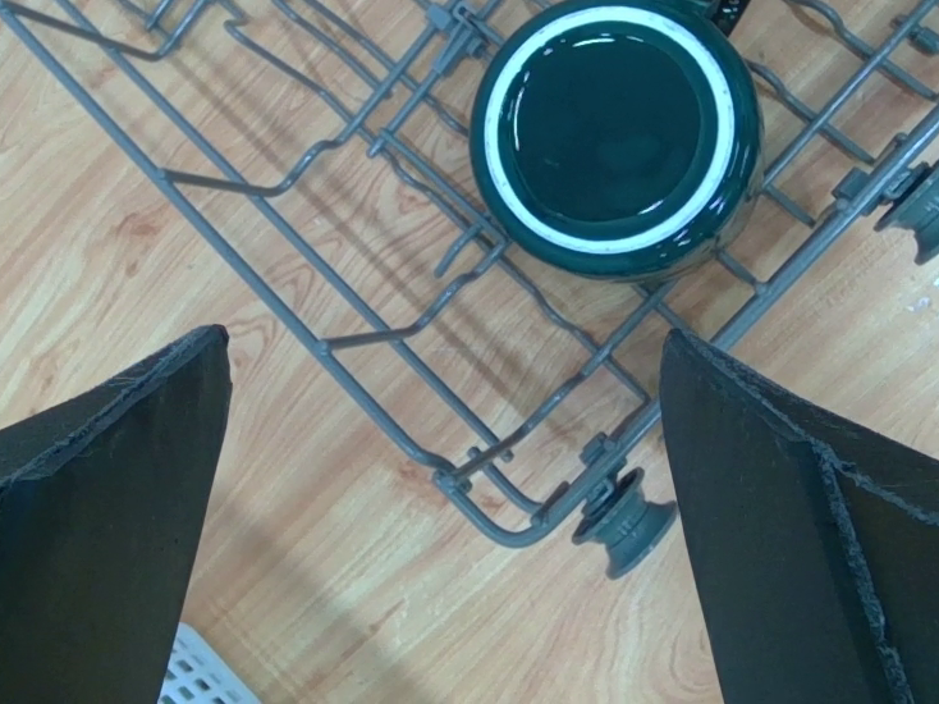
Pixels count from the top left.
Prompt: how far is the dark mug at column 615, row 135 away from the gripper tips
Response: about 10.9 centimetres

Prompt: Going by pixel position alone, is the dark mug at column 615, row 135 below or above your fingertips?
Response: above

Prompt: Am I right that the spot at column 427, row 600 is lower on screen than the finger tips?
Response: yes

